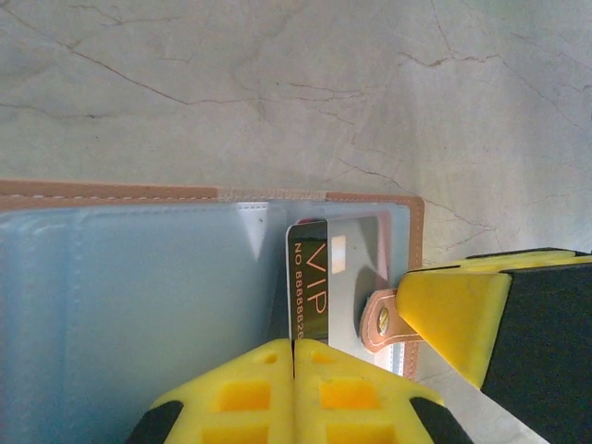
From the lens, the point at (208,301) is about 3.6 inches away.
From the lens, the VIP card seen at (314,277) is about 4.1 inches away.
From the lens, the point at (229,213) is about 3.7 inches away.
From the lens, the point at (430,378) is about 6.7 inches away.
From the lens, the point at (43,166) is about 3.5 inches away.
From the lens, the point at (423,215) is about 6.2 inches away.
